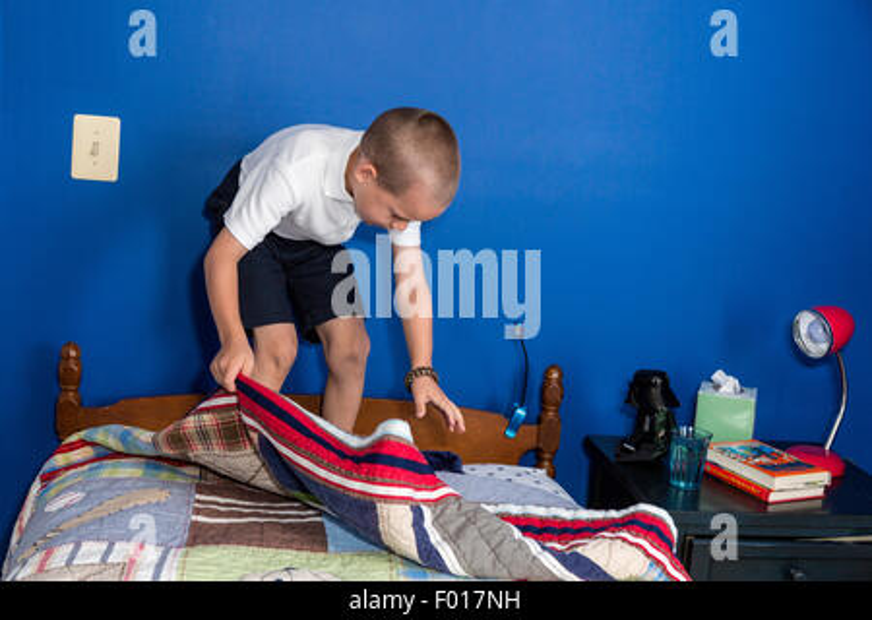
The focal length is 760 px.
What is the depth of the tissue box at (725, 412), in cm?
205.3
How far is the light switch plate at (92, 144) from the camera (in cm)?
185.8
